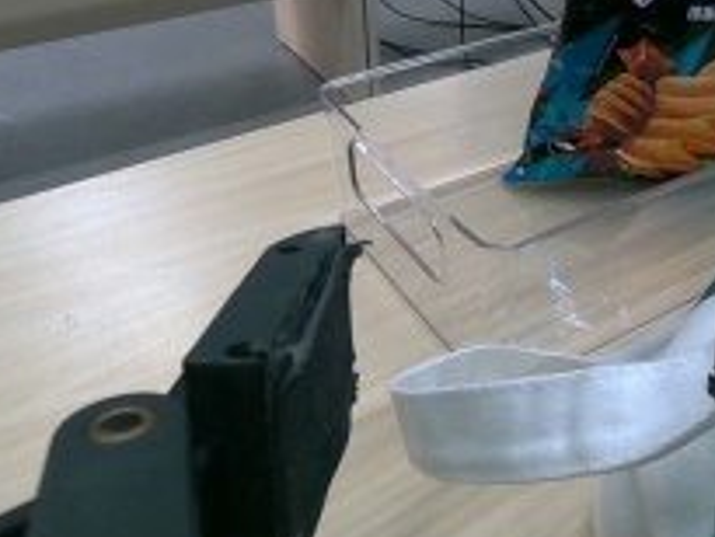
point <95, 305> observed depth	371 mm
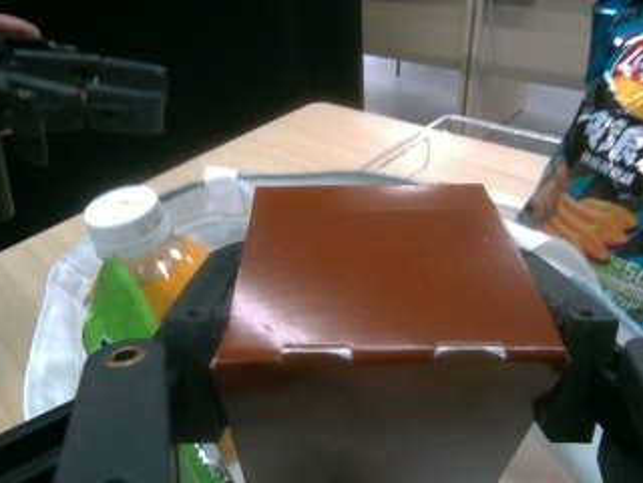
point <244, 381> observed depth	67 mm
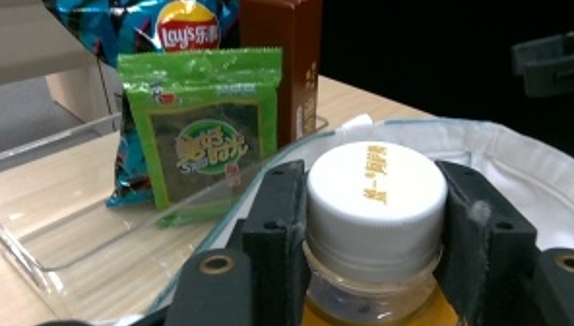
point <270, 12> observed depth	322 mm
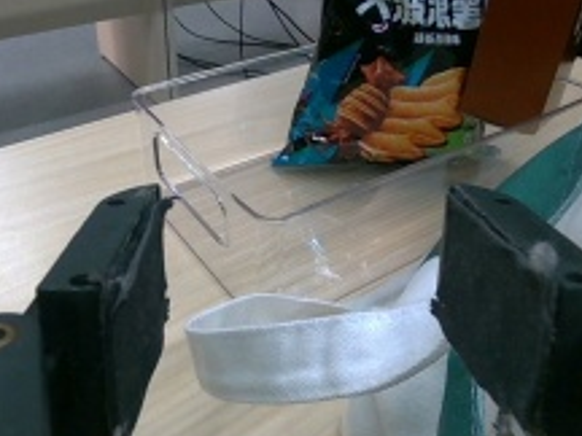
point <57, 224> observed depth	367 mm
